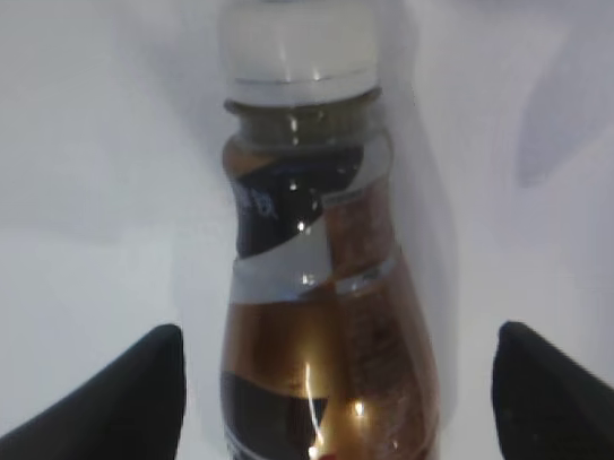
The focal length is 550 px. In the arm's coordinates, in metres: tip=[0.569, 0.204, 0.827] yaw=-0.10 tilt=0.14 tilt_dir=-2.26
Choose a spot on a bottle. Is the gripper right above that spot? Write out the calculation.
Bottle: at (318, 302)
Spot straight below the gripper: (339, 363)
Offset right in the picture ≈ -0.004 m
Offset up in the picture ≈ 0.014 m
Picture right, in the arm's axes = (cos(yaw), sin(yaw)) = (cos(-0.10), sin(-0.10)) = (0.995, -0.100)
Picture up, in the arm's axes = (-sin(yaw), cos(yaw)) = (0.100, 0.995)
Move = offset right · picture right + offset up · picture up = -0.004 · (0.995, -0.100) + 0.014 · (0.100, 0.995) = (-0.003, 0.014) m
New position = tip + move = (0.569, 0.204) + (-0.003, 0.014) = (0.566, 0.218) m
Distance to move = √((-0.003)² + 0.014²) = 0.014 m
Lined up (within 0.02 m)? 0.014 < 0.02, so yes
